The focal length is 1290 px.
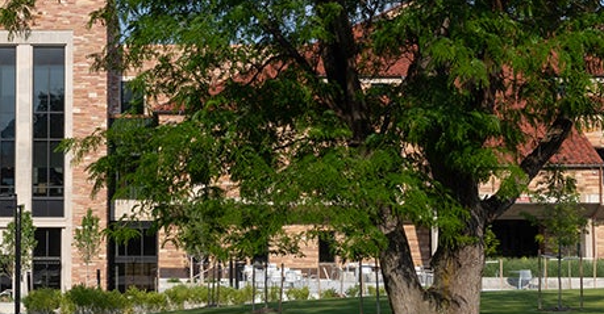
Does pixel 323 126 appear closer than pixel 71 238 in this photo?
Yes

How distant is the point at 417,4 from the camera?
15.4 meters

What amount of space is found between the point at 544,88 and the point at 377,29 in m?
2.02

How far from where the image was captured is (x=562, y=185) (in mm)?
20351

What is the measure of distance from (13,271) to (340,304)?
22.1m

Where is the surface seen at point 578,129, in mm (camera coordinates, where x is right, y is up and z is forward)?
(3567, 365, 17205)

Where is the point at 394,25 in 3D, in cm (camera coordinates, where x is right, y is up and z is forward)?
(104, 150, 1486)

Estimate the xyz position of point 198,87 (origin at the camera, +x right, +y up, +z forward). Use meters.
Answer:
(-1.34, 0.90, 16.65)

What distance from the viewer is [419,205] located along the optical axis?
48.2ft

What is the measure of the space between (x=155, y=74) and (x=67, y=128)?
41.0 meters

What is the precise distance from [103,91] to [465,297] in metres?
42.1

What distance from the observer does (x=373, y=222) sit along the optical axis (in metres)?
15.6

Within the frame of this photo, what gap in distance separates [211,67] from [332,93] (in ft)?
5.23

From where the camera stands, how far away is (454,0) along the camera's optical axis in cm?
1500

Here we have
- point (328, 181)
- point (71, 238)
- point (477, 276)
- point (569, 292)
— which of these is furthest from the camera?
point (71, 238)

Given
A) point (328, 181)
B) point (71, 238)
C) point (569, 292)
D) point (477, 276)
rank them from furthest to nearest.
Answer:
point (71, 238), point (569, 292), point (477, 276), point (328, 181)

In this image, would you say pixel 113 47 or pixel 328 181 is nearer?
pixel 328 181

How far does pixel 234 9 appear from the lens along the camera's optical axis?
1458cm

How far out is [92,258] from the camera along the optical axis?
5572cm

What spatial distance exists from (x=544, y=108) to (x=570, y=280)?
28800 mm

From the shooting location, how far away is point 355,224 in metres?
14.5

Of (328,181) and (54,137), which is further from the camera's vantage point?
(54,137)

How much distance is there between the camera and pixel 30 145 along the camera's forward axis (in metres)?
56.6
